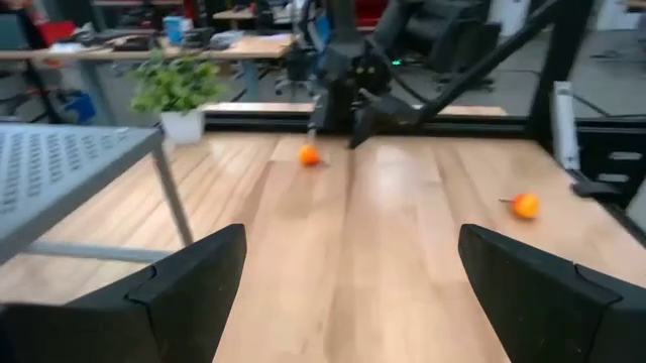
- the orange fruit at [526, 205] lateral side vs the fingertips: right
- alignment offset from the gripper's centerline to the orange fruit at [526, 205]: 0.235 m right and 0.104 m down
